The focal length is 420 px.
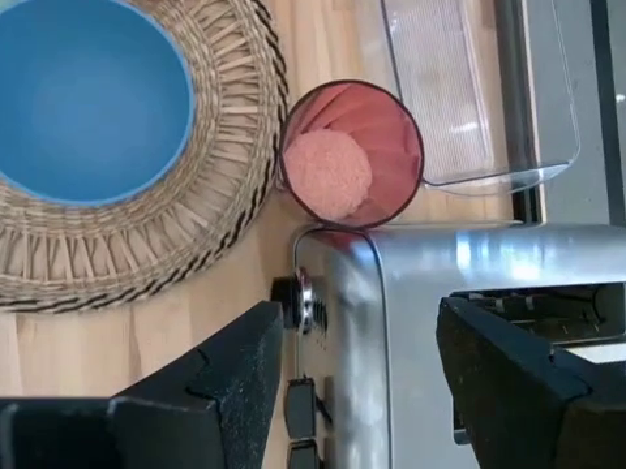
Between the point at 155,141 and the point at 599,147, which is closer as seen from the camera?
the point at 155,141

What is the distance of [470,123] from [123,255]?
0.363 m

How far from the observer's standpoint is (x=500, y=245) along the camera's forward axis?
10.00 inches

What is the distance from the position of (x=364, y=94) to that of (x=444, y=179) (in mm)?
199

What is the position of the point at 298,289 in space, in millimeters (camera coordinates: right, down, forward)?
(-11, 42, 324)

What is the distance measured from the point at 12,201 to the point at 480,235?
14.36 inches

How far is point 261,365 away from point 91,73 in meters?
0.345

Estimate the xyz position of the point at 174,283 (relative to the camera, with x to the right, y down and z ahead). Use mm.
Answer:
(-121, 43, 373)

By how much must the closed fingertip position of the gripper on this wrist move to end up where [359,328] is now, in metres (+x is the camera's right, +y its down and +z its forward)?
(0.012, 0.032, 0.121)

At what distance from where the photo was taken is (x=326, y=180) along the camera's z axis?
1.067 ft

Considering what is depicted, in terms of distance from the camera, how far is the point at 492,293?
0.248 metres

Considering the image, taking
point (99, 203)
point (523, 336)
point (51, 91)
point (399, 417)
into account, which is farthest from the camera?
point (51, 91)

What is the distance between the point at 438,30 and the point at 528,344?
0.438m

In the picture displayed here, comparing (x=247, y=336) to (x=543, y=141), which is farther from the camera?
(x=543, y=141)

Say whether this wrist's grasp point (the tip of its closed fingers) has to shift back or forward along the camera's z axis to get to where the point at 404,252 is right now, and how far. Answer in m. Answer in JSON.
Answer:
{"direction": "forward", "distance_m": 0.133}

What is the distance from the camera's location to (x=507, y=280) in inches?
9.55

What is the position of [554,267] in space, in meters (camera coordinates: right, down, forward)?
(0.148, 0.020, 0.252)

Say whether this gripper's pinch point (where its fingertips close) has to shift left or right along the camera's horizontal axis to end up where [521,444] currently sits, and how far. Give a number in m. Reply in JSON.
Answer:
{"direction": "right", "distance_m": 0.022}

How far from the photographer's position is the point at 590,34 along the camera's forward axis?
1.457 m

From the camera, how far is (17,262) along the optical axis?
354 millimetres

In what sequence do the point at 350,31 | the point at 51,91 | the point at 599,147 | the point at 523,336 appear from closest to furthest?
the point at 523,336, the point at 51,91, the point at 350,31, the point at 599,147

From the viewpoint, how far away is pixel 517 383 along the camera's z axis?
7.1 centimetres

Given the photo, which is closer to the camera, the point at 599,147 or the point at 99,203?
the point at 99,203

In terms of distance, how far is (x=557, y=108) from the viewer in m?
0.410

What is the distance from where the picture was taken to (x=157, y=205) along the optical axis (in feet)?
1.230

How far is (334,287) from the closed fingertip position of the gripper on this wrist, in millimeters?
138

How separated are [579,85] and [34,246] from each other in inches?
66.13
